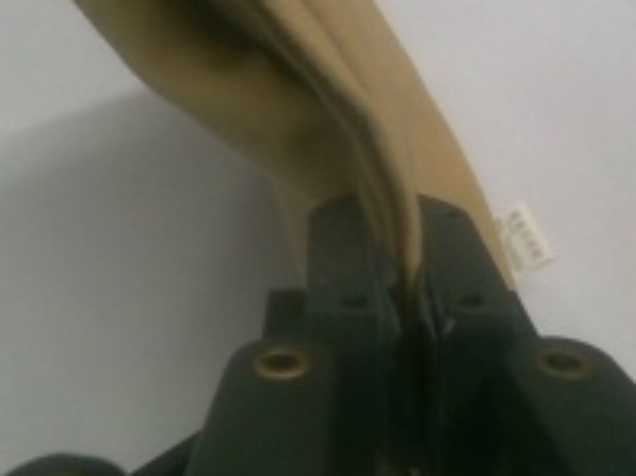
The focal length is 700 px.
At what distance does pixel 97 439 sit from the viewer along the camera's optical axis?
16.7cm

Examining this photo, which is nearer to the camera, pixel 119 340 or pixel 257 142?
pixel 257 142

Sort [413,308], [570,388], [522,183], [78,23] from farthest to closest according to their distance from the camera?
[522,183] > [78,23] > [413,308] > [570,388]

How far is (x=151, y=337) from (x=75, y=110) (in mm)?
74

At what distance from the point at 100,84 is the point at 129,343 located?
84 millimetres

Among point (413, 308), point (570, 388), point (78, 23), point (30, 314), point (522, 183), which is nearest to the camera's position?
point (570, 388)

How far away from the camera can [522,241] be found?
0.858ft

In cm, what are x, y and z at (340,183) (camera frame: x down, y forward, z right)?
(-0.8, 10.4, 0.3)

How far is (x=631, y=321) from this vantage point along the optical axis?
10.48 inches

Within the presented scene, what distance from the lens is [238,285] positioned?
202mm

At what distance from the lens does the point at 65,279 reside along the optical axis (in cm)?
18.1

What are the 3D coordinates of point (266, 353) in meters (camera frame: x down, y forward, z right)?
(0.012, 0.074, -0.005)

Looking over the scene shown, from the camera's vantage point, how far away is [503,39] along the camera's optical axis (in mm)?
320

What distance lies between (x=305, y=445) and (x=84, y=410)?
0.407 ft

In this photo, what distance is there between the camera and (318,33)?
0.291ft

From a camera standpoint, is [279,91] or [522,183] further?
[522,183]

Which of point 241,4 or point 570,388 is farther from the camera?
point 241,4

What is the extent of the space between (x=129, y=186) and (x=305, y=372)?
0.145 m

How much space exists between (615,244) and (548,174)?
0.039m

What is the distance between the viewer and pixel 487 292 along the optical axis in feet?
0.275

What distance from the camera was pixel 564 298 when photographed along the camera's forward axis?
25.7cm

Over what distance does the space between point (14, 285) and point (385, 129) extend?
12.3 centimetres

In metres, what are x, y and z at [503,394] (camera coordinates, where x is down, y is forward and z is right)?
(0.016, 0.072, 0.019)
